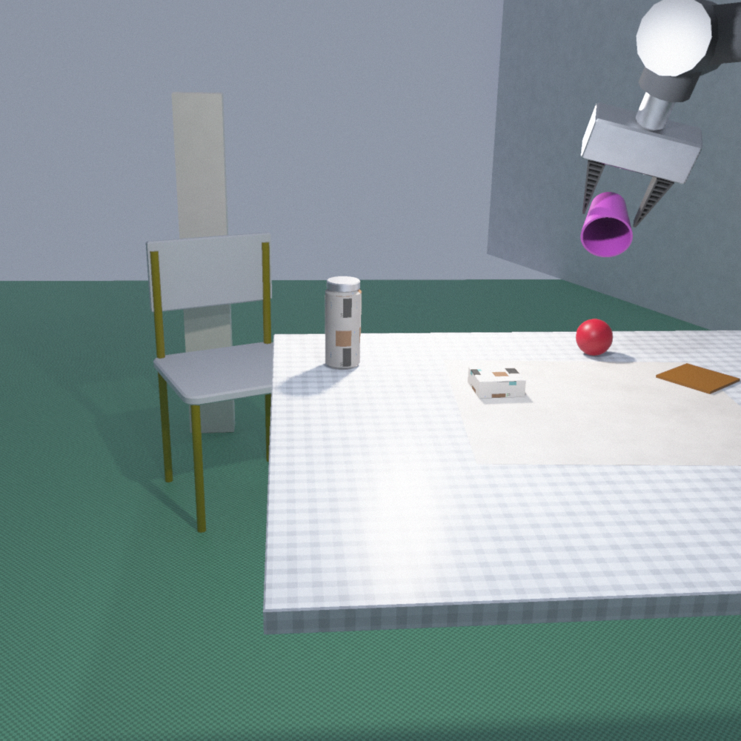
Based on the photo, the length of the jar at pixel (343, 322) is estimated at 0.16 m.
Based on the photo, the length of the box at pixel (496, 381) is estimated at 0.09 m.
A gripper closing on the ball at pixel (594, 337) needs an opening of about 0.06 m.
The estimated width of the jar at pixel (343, 322) is 0.06 m.
The depth of the ball at pixel (594, 337) is 1.55 m.
